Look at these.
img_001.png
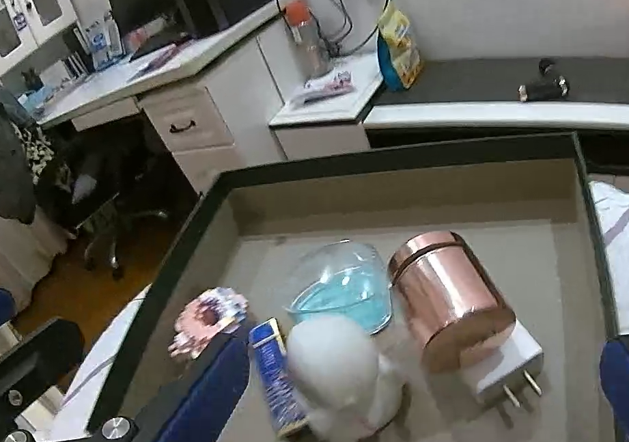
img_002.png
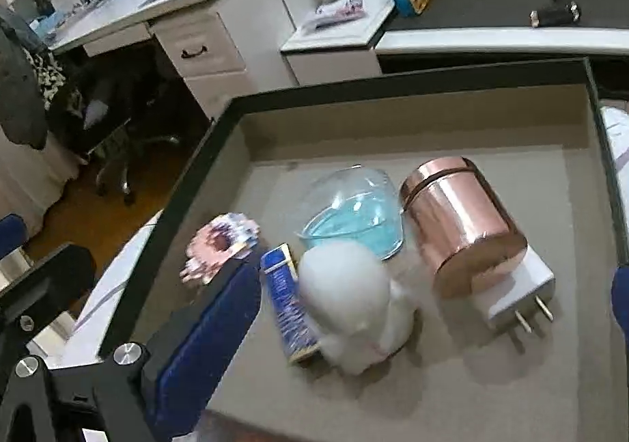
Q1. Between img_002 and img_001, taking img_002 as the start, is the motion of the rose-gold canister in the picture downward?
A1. yes

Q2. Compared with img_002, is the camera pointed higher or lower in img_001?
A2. higher

